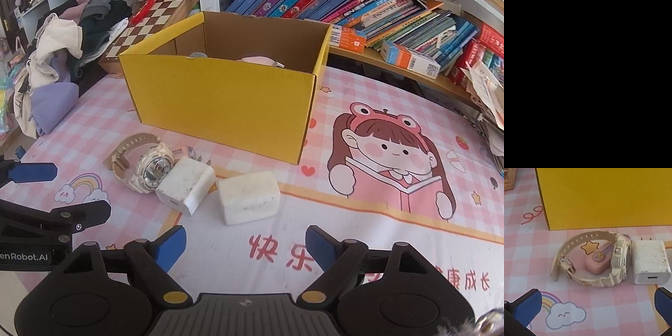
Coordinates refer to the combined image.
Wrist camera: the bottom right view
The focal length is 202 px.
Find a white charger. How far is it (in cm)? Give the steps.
Pixel: (649, 262)
Endpoints: (631, 263), (668, 260)
Apparent span = √((668 - 631)² + (263 - 260)²) = 37 px
Actual span ≈ 4.4 cm
Distance = focal length · actual span / apparent span = 202 · 4.4 / 37 = 24.0 cm
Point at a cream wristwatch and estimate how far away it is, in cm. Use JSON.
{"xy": [618, 257], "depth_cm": 21.1}
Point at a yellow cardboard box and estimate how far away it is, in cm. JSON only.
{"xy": [622, 190], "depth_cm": 25.8}
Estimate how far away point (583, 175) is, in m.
0.237
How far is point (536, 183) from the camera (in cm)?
40.7
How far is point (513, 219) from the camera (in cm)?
32.5
